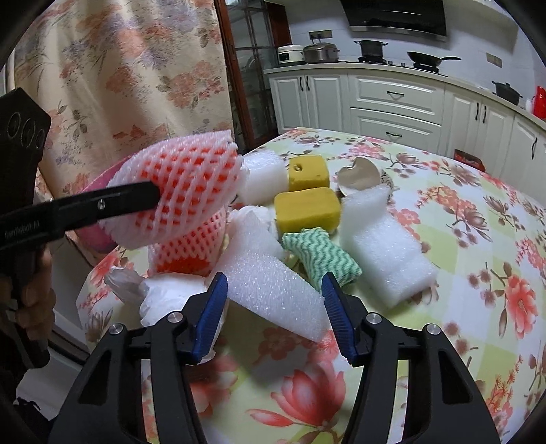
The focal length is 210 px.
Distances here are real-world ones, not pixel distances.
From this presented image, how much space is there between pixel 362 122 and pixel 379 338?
1707 millimetres

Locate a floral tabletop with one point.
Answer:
(461, 219)

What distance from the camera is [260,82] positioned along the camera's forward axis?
181.1cm

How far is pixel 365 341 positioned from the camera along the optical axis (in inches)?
2.61

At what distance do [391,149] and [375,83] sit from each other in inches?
49.45

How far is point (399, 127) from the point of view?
4.022ft

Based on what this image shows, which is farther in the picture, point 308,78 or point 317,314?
point 308,78

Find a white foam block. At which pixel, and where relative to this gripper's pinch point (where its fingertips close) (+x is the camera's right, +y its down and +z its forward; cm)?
(264, 176), offset (-1.3, -9.7, 12.7)

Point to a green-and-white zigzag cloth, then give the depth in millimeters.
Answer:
[317, 254], 158 millimeters

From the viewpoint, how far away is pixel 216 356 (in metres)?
0.142

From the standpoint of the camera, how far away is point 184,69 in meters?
0.443

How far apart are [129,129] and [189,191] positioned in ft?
1.578

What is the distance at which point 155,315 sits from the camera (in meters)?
0.108

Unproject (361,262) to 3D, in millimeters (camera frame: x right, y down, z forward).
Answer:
(70, 30, 158)

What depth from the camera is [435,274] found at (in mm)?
133

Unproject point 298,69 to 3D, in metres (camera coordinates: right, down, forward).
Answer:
(0.196, -1.293, 1.387)

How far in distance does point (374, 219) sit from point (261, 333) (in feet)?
0.435

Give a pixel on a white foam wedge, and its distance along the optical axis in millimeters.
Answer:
(270, 287), 120 millimeters

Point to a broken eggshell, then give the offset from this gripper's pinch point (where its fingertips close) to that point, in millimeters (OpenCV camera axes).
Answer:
[358, 176], offset (94, -92, 92)

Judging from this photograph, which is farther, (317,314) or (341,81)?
(341,81)

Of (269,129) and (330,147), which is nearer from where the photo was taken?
(330,147)

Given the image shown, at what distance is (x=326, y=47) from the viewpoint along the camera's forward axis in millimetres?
1244

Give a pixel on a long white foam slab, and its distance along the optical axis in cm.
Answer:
(379,249), 15.2 cm
